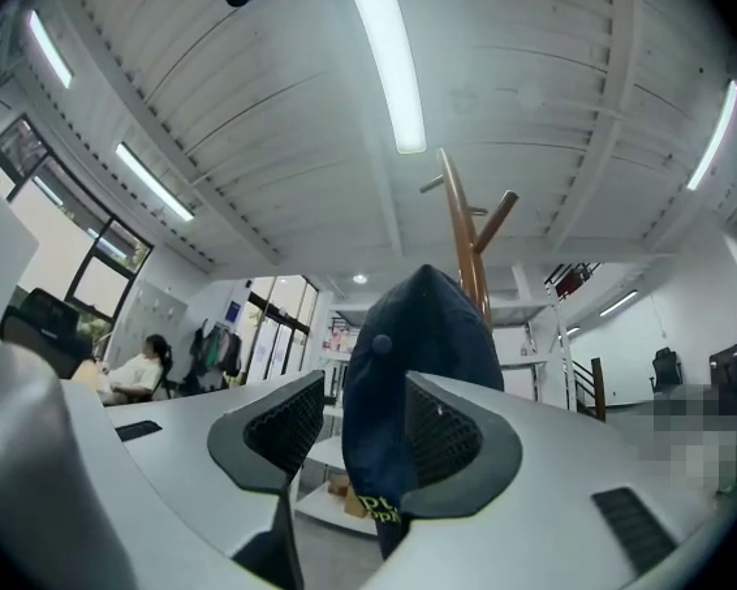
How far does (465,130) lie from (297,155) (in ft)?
4.37

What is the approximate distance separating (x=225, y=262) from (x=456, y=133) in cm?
388.6

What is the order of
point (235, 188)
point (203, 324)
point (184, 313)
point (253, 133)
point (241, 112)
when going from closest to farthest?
point (241, 112), point (253, 133), point (235, 188), point (184, 313), point (203, 324)

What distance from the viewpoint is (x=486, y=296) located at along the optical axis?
21.7cm

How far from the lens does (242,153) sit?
1283mm

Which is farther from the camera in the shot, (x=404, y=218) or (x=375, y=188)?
(x=404, y=218)

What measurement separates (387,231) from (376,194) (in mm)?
506

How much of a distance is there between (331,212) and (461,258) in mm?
1953

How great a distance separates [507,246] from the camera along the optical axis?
1958 millimetres

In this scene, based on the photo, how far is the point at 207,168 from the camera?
1.39 meters

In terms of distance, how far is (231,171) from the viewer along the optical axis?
1445mm

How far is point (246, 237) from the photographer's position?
217.6 cm

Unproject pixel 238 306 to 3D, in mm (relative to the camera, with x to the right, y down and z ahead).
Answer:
(-2884, 298, 3870)

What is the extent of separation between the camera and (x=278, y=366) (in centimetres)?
507.9

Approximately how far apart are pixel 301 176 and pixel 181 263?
9.599 feet

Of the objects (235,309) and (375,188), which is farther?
(235,309)

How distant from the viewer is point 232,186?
1.62 metres

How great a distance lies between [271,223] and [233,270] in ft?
5.16

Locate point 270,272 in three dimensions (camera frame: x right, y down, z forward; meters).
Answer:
(-1.511, -0.328, 2.785)

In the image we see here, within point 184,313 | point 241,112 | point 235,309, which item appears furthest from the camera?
point 235,309

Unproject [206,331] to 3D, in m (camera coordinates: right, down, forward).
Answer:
(-3.067, 0.745, 3.046)

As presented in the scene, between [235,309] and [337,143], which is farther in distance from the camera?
[235,309]

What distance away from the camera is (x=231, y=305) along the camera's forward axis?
12.043ft
